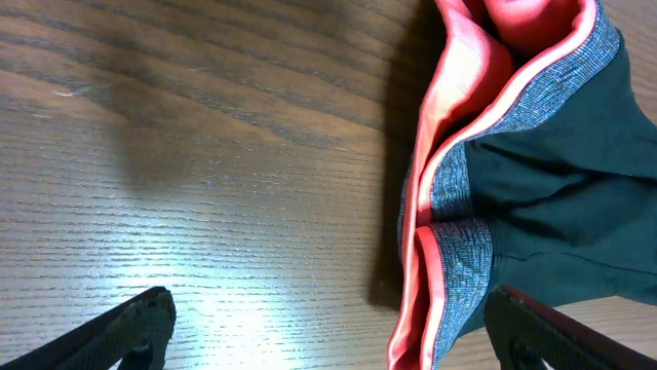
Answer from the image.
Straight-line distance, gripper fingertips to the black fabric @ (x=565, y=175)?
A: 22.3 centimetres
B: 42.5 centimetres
A
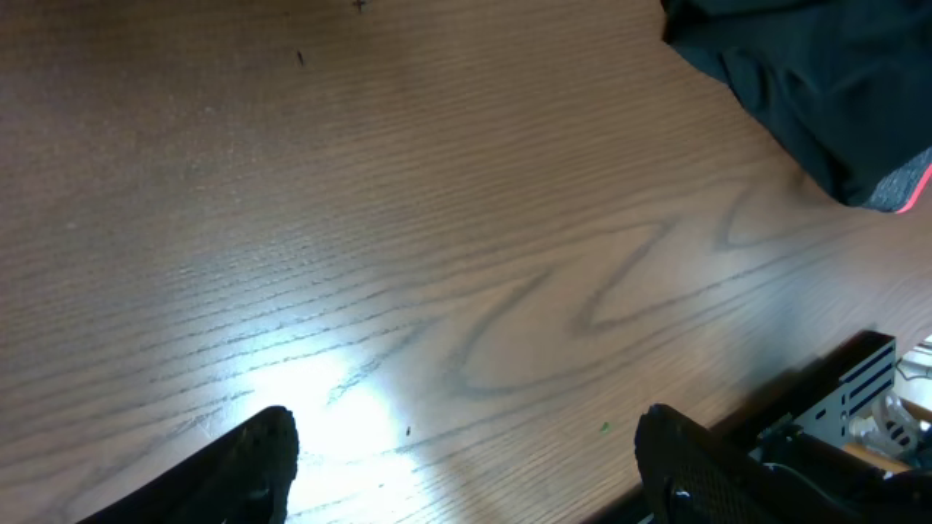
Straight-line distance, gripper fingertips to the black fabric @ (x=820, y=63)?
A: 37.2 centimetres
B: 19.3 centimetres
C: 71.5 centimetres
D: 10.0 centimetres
A
